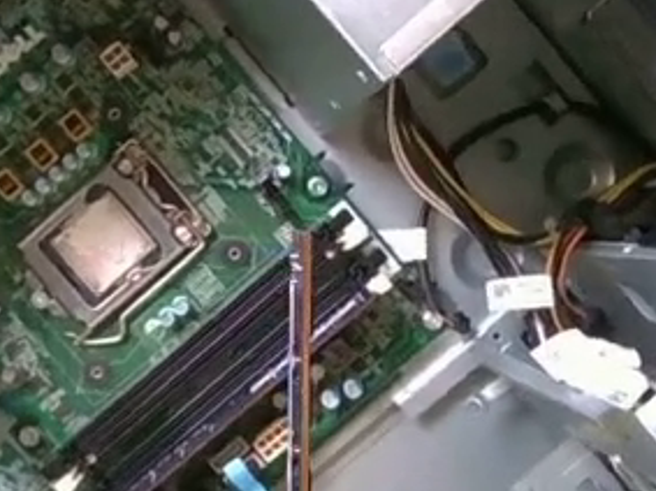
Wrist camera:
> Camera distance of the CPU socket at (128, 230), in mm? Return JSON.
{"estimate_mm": 371}
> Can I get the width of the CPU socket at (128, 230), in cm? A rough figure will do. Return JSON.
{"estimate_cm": 7}
